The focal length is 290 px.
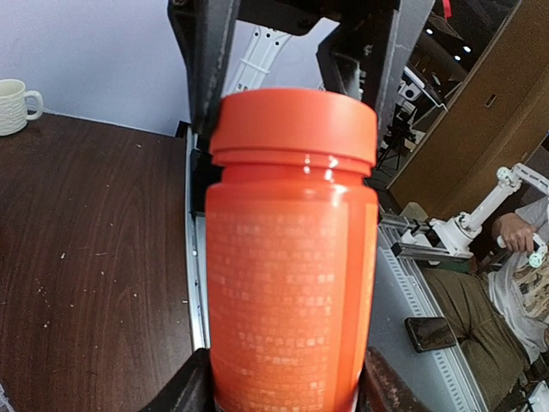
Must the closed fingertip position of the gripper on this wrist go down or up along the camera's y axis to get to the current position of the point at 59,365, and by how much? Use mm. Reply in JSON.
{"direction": "down", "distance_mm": 111}

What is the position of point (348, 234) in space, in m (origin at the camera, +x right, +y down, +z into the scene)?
(0.016, 0.005, 0.067)

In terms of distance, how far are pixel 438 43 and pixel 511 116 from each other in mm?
1959

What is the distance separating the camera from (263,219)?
0.064 m

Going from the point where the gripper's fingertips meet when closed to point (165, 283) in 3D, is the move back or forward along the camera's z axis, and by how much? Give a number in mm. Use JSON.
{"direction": "forward", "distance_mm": 276}

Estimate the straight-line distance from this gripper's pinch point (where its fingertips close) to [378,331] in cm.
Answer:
45.2

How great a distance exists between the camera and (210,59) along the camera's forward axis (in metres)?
0.069

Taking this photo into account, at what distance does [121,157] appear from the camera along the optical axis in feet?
1.640

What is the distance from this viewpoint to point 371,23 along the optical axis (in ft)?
0.333

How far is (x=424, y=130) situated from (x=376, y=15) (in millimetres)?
3712

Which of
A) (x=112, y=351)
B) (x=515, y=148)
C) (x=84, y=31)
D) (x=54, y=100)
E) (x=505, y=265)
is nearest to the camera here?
(x=112, y=351)

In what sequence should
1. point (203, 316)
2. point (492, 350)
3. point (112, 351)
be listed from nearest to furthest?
point (112, 351)
point (203, 316)
point (492, 350)

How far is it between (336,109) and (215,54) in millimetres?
36

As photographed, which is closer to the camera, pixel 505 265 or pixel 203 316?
pixel 203 316

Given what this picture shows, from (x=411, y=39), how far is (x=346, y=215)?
0.257ft

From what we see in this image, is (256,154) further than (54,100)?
No

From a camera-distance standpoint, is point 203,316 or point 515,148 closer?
point 203,316

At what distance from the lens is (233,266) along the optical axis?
0.068 metres

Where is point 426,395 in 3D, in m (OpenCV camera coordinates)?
(0.262, 0.325, 0.409)

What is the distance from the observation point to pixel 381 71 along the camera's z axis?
0.297 ft

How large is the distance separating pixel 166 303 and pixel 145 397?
0.130 meters

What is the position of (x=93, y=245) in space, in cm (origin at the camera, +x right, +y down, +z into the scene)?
(-26.8, 4.3, 34.9)

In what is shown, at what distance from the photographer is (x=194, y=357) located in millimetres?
85

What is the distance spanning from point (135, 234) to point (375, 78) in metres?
0.407

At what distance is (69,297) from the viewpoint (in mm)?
283

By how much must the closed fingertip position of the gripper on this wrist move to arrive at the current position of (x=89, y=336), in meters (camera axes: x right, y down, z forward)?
(-0.226, 0.088, 0.173)

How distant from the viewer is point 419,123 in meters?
3.291
